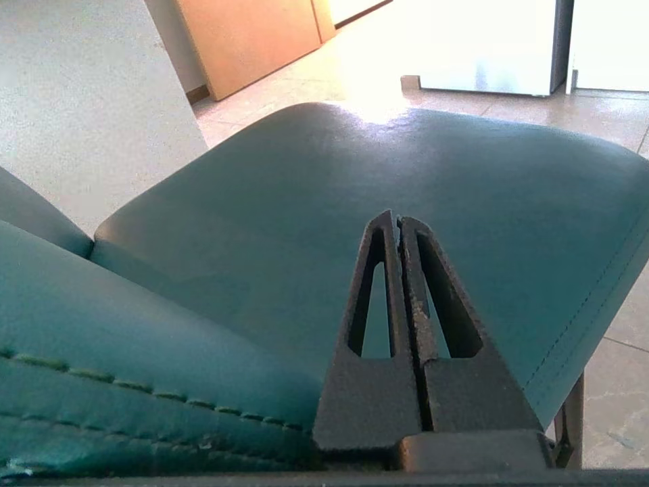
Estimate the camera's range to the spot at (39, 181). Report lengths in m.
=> about 1.135 m
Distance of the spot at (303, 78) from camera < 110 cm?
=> no
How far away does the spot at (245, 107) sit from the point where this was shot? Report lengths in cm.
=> about 239.2 cm
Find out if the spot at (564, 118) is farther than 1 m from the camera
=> yes
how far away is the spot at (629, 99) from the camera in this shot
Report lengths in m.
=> about 1.510 m
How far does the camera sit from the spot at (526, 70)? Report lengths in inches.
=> about 66.8 in
